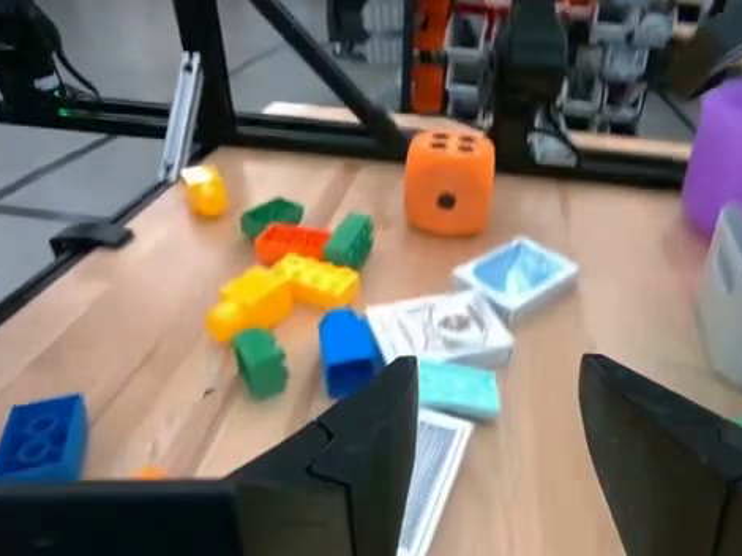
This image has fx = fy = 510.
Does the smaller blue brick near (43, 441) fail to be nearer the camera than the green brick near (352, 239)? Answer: no
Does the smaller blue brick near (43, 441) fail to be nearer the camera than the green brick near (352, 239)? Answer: no
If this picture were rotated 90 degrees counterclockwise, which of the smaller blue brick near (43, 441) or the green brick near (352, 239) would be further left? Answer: the green brick
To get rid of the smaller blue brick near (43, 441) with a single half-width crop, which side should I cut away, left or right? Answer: left
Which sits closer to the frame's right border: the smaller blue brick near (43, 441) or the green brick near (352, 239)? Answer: the green brick
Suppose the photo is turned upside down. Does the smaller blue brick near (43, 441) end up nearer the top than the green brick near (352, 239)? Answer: yes
